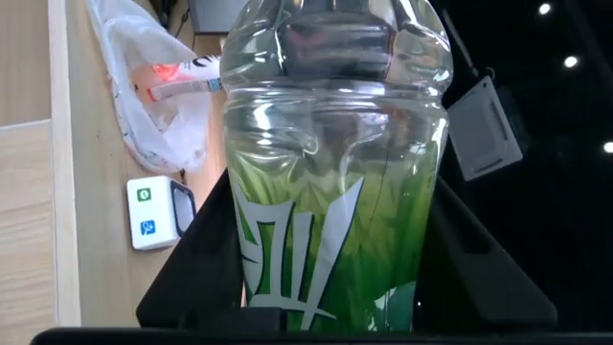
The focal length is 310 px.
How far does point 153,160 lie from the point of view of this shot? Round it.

49 centimetres

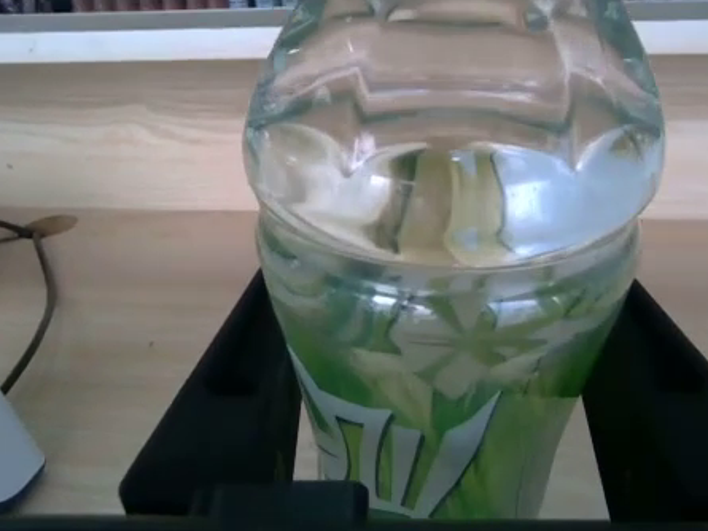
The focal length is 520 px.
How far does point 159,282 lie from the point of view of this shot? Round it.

39 centimetres

